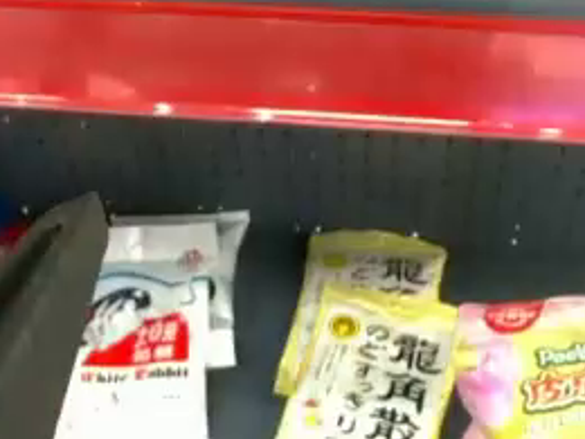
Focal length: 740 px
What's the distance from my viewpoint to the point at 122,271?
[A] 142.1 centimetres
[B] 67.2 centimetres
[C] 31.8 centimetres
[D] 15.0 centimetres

B

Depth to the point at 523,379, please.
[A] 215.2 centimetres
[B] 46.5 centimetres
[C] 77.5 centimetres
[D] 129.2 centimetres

B

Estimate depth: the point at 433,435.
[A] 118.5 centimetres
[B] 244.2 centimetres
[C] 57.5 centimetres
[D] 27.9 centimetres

C

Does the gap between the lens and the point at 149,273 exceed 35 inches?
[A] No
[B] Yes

A

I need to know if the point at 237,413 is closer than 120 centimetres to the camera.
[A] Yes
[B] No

A

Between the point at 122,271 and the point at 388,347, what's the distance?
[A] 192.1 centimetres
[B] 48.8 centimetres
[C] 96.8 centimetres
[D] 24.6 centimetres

D

